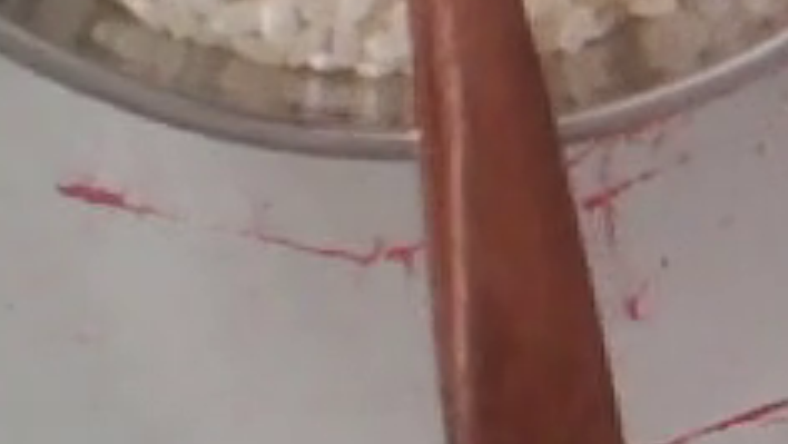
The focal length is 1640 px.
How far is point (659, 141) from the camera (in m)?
0.219
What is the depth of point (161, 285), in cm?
21.7
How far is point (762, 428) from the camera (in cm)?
22.3
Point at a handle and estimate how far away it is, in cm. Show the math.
Location: (522, 365)
Opposite edges: (427, 225), (573, 204)
Size in the image = sqrt((573 - 427)**2 + (225 - 204)**2) = 148 px
Actual size ~ 1.3 cm
Depth = focal length * actual size / size in the image = 1640 * 1.3 / 148 = 14.4 cm
